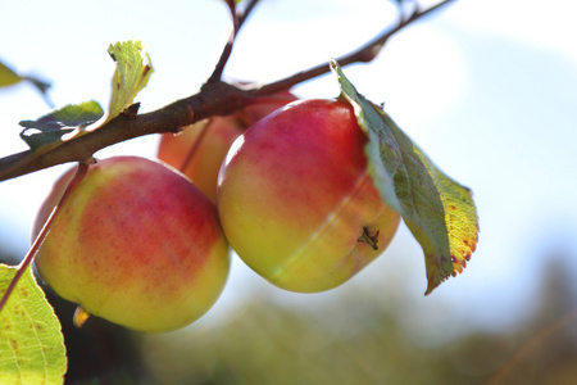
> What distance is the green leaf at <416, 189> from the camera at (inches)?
In this image, the depth of the green leaf at <416, 189> is roughly 11 in.
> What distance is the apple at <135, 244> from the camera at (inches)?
In this image, the depth of the apple at <135, 244> is roughly 12 in.
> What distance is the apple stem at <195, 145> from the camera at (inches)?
In this image, the depth of the apple stem at <195, 145> is roughly 15 in.
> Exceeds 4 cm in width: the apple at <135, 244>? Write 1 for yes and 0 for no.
1
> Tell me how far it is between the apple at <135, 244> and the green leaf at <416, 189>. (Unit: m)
The straight-line distance between the apple at <135, 244> and the green leaf at <416, 189> is 0.10 m.
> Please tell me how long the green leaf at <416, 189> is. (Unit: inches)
The object referred to as the green leaf at <416, 189> is roughly 3 in long.
